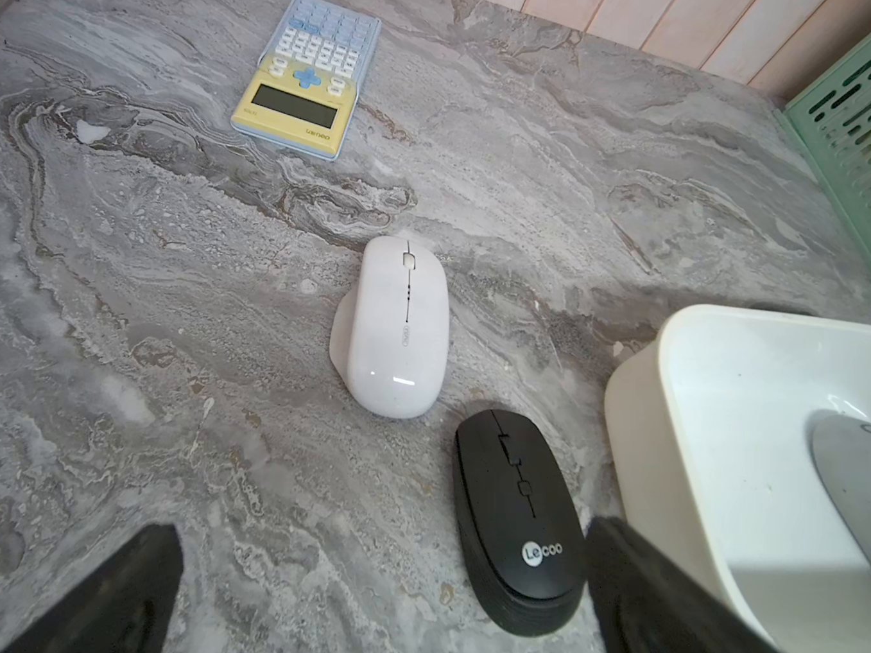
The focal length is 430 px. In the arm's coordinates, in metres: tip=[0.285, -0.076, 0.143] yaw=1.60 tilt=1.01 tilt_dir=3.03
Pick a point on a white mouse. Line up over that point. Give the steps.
White mouse: pixel (393, 325)
Spot straight below the gripper: (324, 547)
Gap right in the picture ≈ 0.029 m
Gap up in the picture ≈ 0.099 m
Picture right, in the arm's axes = (cos(yaw), sin(yaw)) = (cos(1.60), sin(1.60)) = (-0.029, 1.000)
Picture up, in the arm's axes = (-sin(yaw), cos(yaw)) = (-1.000, -0.029)
Move = gap right × picture right + gap up × picture up = 0.029 × (-0.029, 1.000) + 0.099 × (-1.000, -0.029) = (-0.100, 0.026) m
Target = tip + move = (0.285, -0.076) + (-0.100, 0.026) = (0.185, -0.050) m
Distance to move = √((-0.100)² + 0.026²) = 0.103 m
Lined up before moving (within 0.02 m)? 0.103 ≥ 0.02, so no
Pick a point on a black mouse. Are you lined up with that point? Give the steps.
Black mouse: pixel (517, 517)
Spot straight below the gripper: (324, 547)
Gap right in the picture ≈ 0.088 m
Gap up in the picture ≈ 0.011 m
Picture right, in the arm's axes = (cos(yaw), sin(yaw)) = (cos(1.60), sin(1.60)) = (-0.029, 1.000)
Picture up, in the arm's axes = (-sin(yaw), cos(yaw)) = (-1.000, -0.029)
Move = gap right × picture right + gap up × picture up = 0.088 × (-0.029, 1.000) + 0.011 × (-1.000, -0.029) = (-0.014, 0.088) m
Target = tip + move = (0.285, -0.076) + (-0.014, 0.088) = (0.271, 0.012) m
Distance to move = √((-0.014)² + 0.088²) = 0.089 m
Lined up (within 0.02 m)? 0.089 ≥ 0.02, so no
